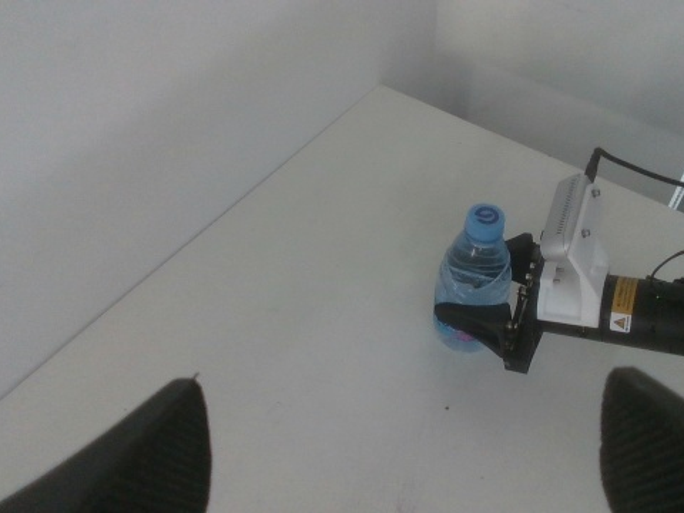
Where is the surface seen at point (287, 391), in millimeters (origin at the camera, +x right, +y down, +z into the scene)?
(-52, 128, 616)

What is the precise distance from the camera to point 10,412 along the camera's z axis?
2.056 ft

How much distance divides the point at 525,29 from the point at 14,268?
710 millimetres

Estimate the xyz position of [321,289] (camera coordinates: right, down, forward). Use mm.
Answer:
(-22, 36, 690)

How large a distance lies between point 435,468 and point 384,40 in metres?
0.562

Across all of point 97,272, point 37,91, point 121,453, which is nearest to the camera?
point 121,453

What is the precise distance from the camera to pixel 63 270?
1.966 ft

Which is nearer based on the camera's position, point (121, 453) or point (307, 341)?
point (121, 453)

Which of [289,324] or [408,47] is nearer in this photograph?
[289,324]

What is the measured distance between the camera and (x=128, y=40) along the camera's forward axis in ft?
1.796

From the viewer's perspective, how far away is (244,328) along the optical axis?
2.188 ft

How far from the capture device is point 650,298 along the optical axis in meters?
0.471

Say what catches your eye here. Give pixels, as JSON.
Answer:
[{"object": "black cable", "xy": [639, 171]}]

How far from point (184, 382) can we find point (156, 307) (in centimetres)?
60.3

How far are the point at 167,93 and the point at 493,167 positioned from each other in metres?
0.395

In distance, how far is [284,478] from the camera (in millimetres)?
562

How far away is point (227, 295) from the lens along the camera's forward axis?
69.6 cm

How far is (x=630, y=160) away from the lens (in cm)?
93.2
